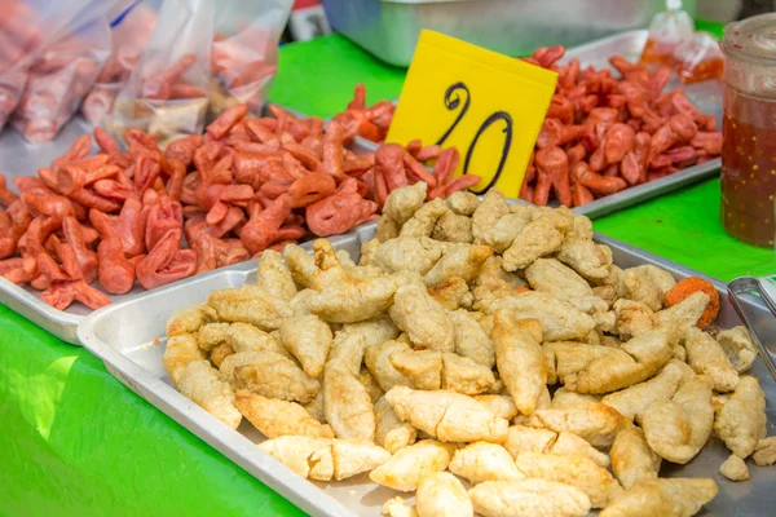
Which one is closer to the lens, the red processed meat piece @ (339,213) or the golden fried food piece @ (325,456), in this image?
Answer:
the golden fried food piece
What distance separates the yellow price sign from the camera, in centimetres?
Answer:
approx. 103.0 centimeters
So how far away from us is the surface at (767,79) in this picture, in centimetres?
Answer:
approx. 89.5 centimeters
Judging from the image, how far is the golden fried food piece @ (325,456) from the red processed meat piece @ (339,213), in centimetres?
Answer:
approx. 26.2 centimeters
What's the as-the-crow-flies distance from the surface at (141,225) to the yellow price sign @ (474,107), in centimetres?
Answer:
approx. 24.6 centimeters
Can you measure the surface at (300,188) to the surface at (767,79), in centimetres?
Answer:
approx. 29.9 centimeters
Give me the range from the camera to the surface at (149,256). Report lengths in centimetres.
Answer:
approx. 93.0 centimeters
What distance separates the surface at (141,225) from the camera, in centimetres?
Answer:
approx. 96.2 centimeters
